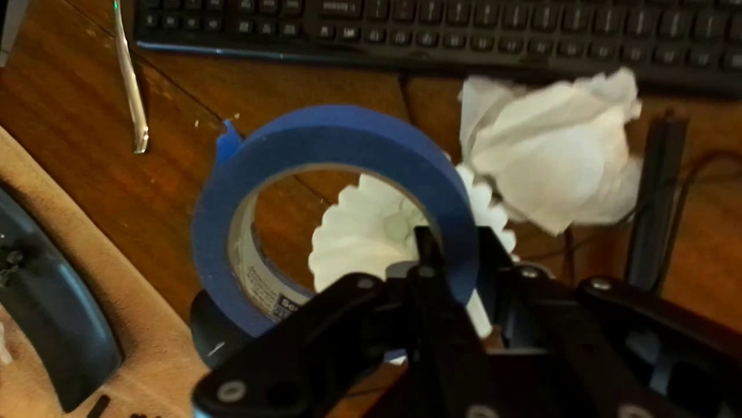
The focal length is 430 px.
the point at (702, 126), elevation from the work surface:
0.0 centimetres
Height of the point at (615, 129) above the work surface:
3.9 centimetres
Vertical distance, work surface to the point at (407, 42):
2.5 centimetres
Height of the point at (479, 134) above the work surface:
3.4 centimetres
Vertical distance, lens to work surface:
34.1 centimetres
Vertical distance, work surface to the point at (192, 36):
2.4 centimetres
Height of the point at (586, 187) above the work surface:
3.9 centimetres
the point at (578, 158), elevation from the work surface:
4.3 centimetres
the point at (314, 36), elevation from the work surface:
2.4 centimetres
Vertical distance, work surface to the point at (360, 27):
2.3 centimetres
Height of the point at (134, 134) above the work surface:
0.0 centimetres
